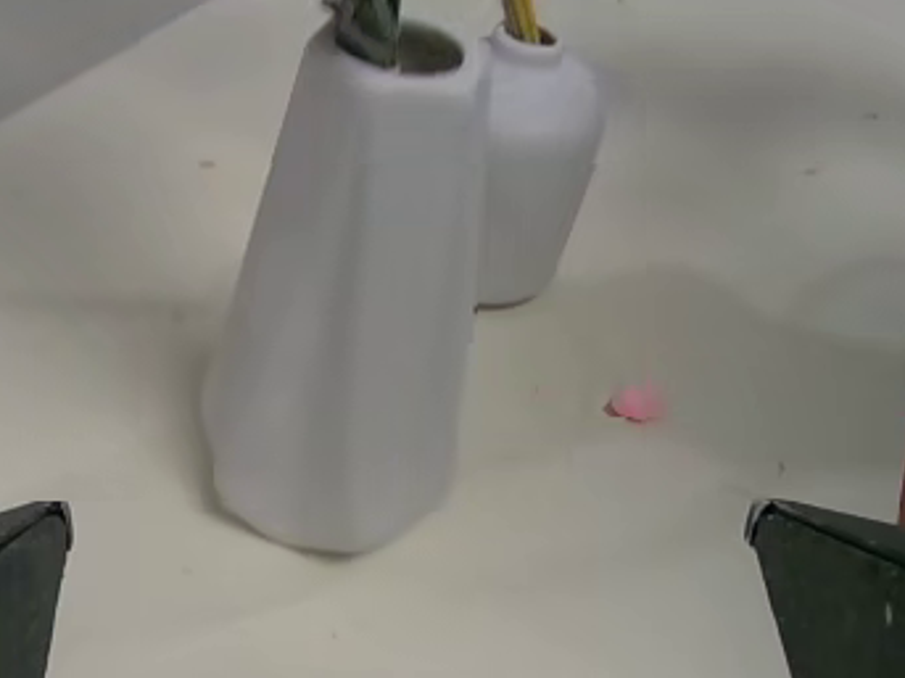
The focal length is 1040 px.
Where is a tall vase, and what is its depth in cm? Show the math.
Pixel: (336, 381)
Endpoints: (241, 271), (473, 302)
Size in the image = √((473 − 241)² + (302 − 271)²) = 234 px
Physical size ≈ 5.9 cm
Distance = focal length × physical size / size in the image = 1040 × 5.9 / 234 = 26.2 cm
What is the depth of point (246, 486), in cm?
28.8
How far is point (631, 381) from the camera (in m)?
0.373
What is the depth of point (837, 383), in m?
0.389
